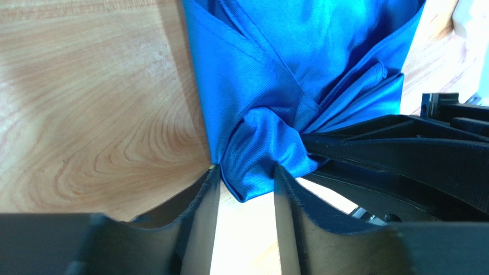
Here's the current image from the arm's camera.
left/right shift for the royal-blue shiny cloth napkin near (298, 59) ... right by 0.036 metres
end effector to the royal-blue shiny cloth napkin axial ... 0.076 metres
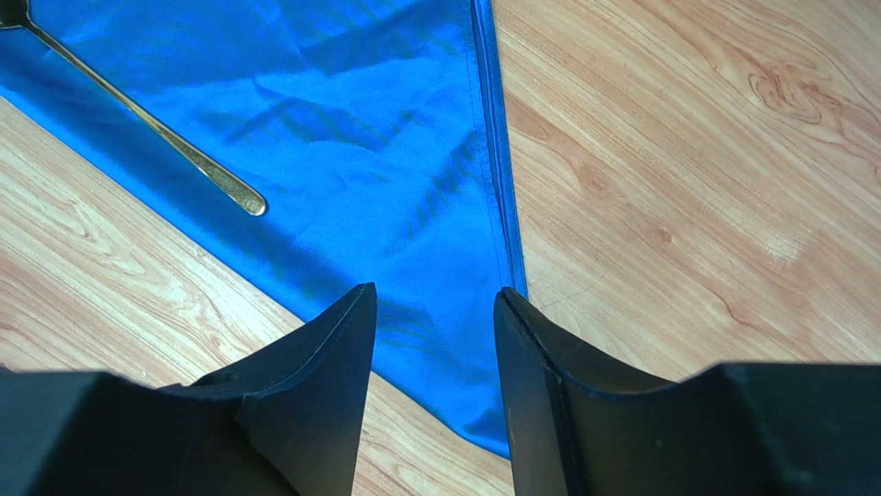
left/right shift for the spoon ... left by 0.099 metres
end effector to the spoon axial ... 0.085 metres
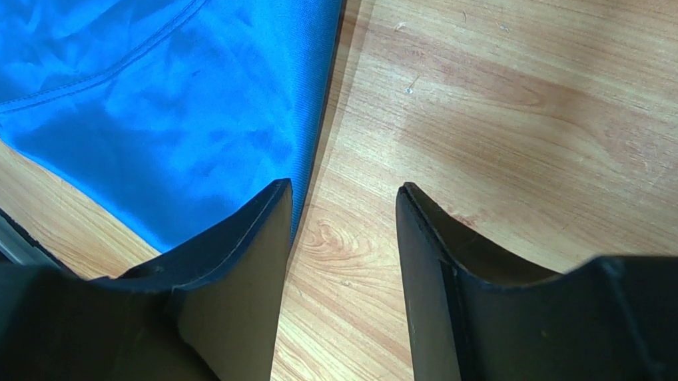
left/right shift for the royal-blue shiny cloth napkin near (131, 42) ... left by 0.131 metres
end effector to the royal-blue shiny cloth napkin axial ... 0.133 metres
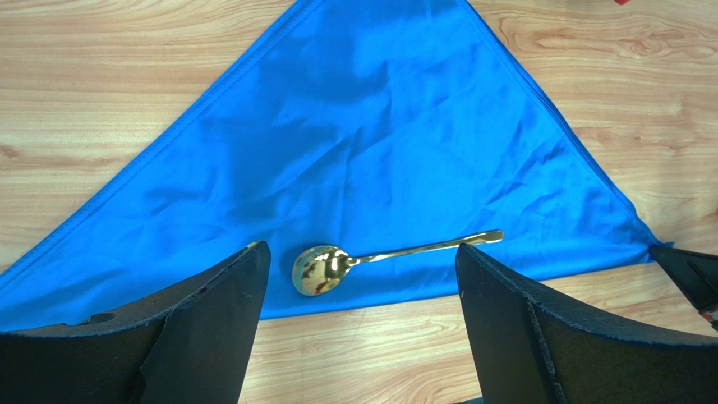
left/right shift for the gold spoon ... left by 0.033 metres
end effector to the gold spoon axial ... 0.071 metres
